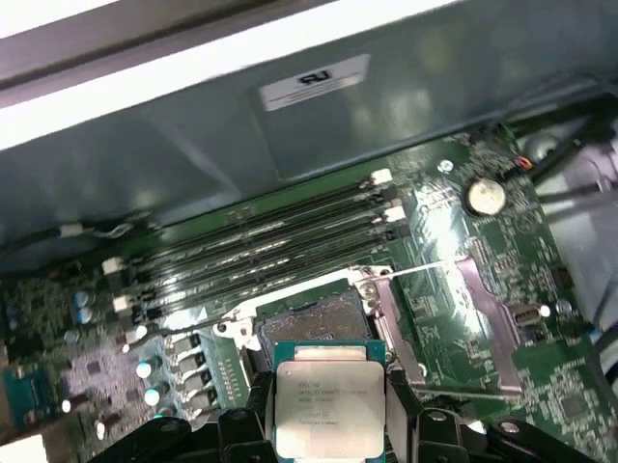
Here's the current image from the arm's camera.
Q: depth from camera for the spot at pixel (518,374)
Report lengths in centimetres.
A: 20.8 cm.
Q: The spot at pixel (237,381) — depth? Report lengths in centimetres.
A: 21.0 cm.
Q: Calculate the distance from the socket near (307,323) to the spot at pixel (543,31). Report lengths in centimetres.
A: 16.2 cm.
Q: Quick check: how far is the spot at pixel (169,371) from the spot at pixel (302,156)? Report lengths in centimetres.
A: 13.8 cm.
